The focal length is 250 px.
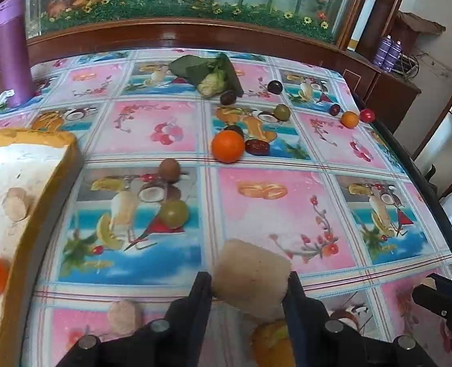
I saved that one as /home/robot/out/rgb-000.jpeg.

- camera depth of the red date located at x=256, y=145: 0.283 m
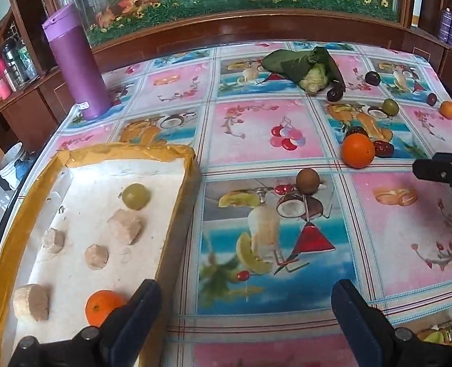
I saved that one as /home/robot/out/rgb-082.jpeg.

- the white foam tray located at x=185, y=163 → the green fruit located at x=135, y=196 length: 0.057 m
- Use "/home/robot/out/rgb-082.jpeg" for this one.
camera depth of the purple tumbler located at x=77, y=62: 0.324 m
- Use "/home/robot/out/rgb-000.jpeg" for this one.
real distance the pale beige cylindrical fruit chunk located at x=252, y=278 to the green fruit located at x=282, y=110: 0.302 m
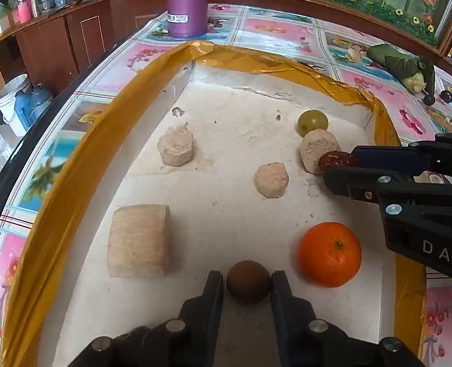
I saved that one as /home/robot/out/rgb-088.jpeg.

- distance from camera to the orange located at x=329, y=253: 0.108 m
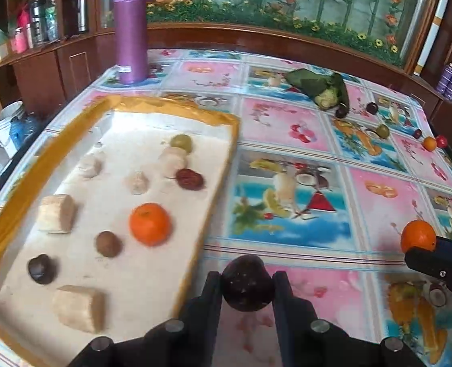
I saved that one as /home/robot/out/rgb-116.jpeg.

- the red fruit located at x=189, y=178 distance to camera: 0.239 m
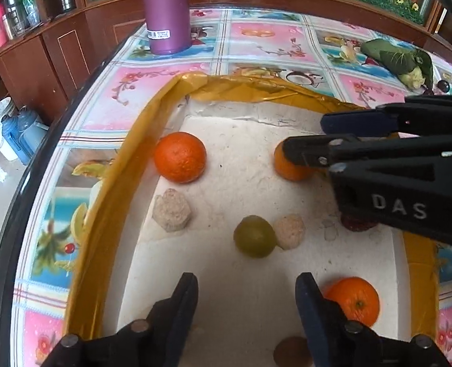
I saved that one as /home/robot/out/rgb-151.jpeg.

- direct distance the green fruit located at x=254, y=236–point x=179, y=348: 0.077 m
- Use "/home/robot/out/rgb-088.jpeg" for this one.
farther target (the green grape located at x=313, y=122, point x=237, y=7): Point x=237, y=7
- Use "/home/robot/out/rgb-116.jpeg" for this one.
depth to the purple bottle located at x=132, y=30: 0.371 m
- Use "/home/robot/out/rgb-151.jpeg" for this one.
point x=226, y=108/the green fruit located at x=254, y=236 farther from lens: Point x=226, y=108
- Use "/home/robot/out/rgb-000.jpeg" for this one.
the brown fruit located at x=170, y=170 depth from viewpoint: 0.229 m
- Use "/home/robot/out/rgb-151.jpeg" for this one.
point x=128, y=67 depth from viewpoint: 0.291 m
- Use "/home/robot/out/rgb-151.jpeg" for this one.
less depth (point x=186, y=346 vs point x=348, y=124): Point x=186, y=346
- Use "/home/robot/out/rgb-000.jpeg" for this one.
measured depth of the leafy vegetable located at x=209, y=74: 0.359 m
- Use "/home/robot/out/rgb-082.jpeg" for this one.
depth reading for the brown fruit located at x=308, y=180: 0.205 m
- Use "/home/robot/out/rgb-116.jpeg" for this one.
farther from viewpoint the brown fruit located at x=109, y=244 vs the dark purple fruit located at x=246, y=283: The brown fruit
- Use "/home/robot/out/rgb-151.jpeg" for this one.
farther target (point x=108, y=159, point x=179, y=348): Point x=108, y=159
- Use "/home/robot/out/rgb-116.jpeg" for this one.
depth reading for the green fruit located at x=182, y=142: 0.273 m
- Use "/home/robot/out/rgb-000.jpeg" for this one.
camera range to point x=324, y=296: 0.180 m
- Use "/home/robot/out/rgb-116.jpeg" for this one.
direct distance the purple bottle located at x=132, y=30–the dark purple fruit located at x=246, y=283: 0.464 m
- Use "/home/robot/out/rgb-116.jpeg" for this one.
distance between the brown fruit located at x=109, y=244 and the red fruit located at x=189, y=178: 0.099 m
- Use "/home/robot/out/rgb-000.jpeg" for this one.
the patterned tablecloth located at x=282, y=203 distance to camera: 0.245 m
